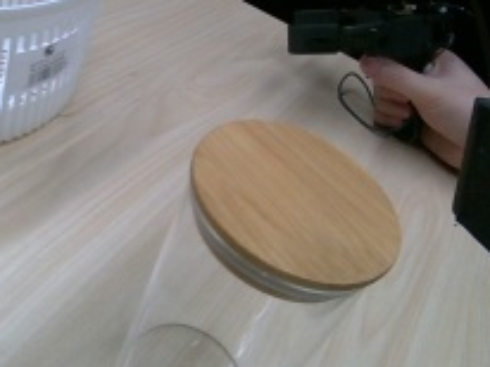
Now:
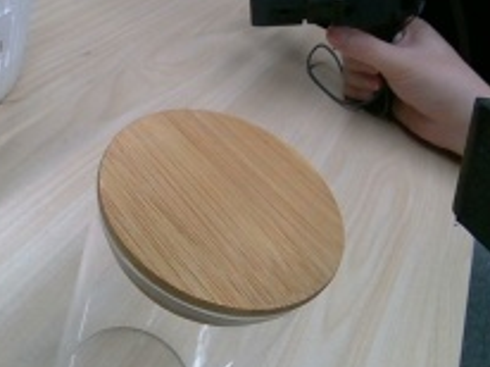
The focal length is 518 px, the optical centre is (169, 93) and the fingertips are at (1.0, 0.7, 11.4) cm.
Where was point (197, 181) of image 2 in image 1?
[273, 179]
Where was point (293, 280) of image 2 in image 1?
[361, 263]
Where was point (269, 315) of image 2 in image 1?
[342, 291]
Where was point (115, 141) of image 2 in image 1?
[202, 143]
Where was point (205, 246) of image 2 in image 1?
[286, 231]
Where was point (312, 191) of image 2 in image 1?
[370, 193]
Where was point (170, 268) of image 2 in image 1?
[258, 246]
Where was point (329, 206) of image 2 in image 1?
[385, 206]
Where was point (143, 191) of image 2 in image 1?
[230, 184]
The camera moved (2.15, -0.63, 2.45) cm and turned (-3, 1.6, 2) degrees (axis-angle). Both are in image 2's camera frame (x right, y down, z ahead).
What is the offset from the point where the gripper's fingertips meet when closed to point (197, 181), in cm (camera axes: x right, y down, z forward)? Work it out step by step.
Match in image 1: (273, 179)
Lens distortion: small
Corrected for the turn = (273, 179) rotated by (3, -1.6, -2) degrees = (260, 148)
Parallax in x = 260 − 197 = 63 px
Pixels from centre = 260 − 169 = 91 px
Depth = (focal length × move right − pixels from centre × move ahead) ÷ parallax = (518 × 2.15 − 91 × 2.45) ÷ 63 = (1113.7 − 222.95) ÷ 63 = 890.75 ÷ 63 = 14.1 cm
Right of the camera = (x − centre x) × depth ÷ focal length = (197 − 169) × 14.1 ÷ 518 = 0.8 cm
Down from the camera = (y − centre y) × depth ÷ focal length = (181 − 93) × 14.1 ÷ 518 = 2.4 cm
Offset = (right, down, depth) − fingertips = (0.8, 2.4, 14.1) − (1.0, 0.7, 11.4) = (-0.2, 1.7, 2.7) cm
Between the fingers? no
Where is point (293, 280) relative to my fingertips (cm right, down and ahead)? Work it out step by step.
Match in image 1: (361, 263)
Lens distortion: small
Corrected for the turn = (361, 263) rotated by (3, -1.6, -2) degrees = (347, 226)
Parallax in x = 347 − 293 = 54 px
Pixels from centre = 347 − 169 = 178 px
Depth = (focal length × move right − pixels from centre × move ahead) ÷ parallax = (518 × 2.15 − 178 × 2.45) ÷ 54 = (1113.7 − 436.1) ÷ 54 = 677.6 ÷ 54 = 12.5 cm
Right of the camera = (x − centre x) × depth ÷ focal length = (293 − 169) × 12.5 ÷ 518 = 3.0 cm
Down from the camera = (y − centre y) × depth ÷ focal length = (280 − 93) × 12.5 ÷ 518 = 4.5 cm
Offset = (right, down, depth) − fingertips = (3.0, 4.5, 12.5) − (1.0, 0.7, 11.4) = (2.0, 3.8, 1.1) cm
Between the fingers? no
